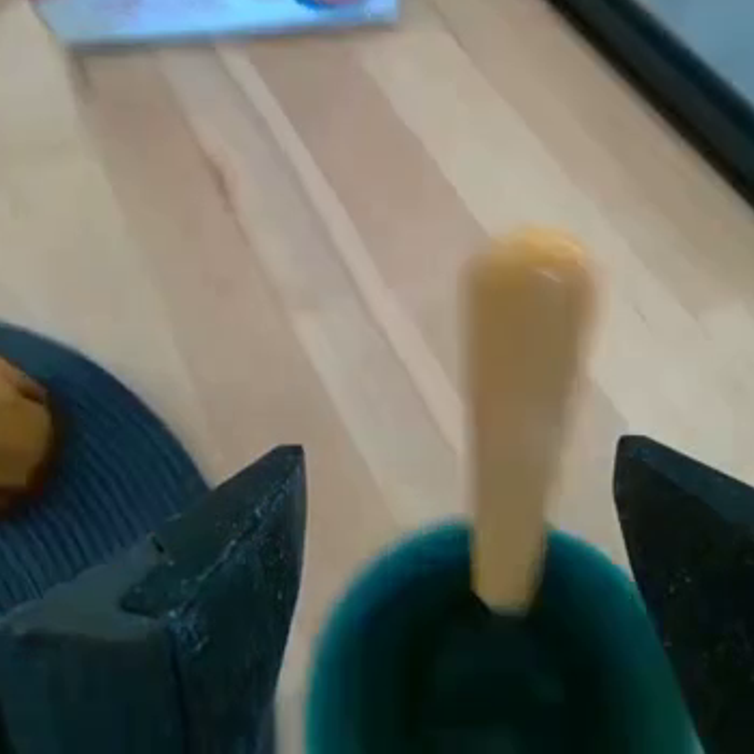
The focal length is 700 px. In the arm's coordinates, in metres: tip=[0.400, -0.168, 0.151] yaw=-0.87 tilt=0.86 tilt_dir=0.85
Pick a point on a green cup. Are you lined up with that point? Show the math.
Green cup: at (591, 634)
Spot straight below the gripper: (469, 550)
Offset right in the picture ≈ 0.028 m
Offset up in the picture ≈ -0.013 m
Picture right, in the arm's axes = (cos(yaw), sin(yaw)) = (cos(-0.87), sin(-0.87)) = (0.645, -0.764)
Picture up, in the arm's axes = (-sin(yaw), cos(yaw)) = (0.764, 0.645)
Move = offset right * picture right + offset up * picture up = 0.028 * (0.645, -0.764) + (-0.013) * (0.764, 0.645) = (0.008, -0.030) m
New position = tip + move = (0.400, -0.168) + (0.008, -0.030) = (0.408, -0.198) m
Distance to move = sqrt(0.008^2 + (-0.030)^2) = 0.031 m
Lined up (within 0.02 m)? 0.031 >= 0.02, so no
